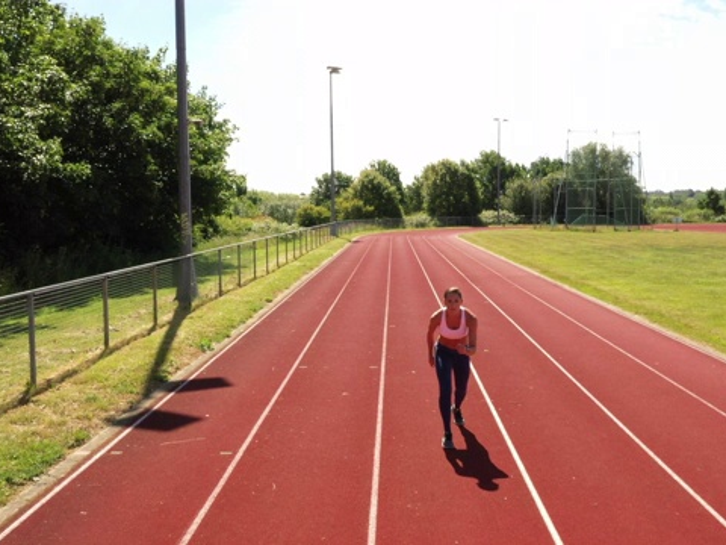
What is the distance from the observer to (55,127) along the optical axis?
23.8 meters

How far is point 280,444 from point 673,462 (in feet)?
14.2

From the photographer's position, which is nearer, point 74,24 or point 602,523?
point 602,523

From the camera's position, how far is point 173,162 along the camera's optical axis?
31.0m

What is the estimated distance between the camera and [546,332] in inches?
525

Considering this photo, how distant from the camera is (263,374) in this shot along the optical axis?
33.4 feet

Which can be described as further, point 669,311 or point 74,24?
point 74,24

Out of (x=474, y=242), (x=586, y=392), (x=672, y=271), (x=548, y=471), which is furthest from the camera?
(x=474, y=242)

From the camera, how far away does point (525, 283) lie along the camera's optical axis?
21.6 meters

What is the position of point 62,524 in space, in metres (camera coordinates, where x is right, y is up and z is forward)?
(-2.55, -2.14, 5.47)

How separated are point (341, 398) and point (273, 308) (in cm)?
813

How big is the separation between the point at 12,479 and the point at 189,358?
16.6 ft

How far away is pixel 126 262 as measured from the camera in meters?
26.7

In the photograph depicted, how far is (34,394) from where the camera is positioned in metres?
8.57

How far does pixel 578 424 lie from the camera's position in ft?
25.4

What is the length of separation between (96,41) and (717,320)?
27.5 metres

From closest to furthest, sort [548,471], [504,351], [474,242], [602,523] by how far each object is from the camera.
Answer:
[602,523] < [548,471] < [504,351] < [474,242]

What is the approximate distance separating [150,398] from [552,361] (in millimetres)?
6607

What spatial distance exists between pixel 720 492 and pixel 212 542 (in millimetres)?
4702

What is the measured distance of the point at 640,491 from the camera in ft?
19.4

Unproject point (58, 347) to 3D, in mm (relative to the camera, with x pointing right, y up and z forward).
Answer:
(-4761, -1173, 10065)

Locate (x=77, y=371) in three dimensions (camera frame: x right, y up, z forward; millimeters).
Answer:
(-4340, -1512, 9794)
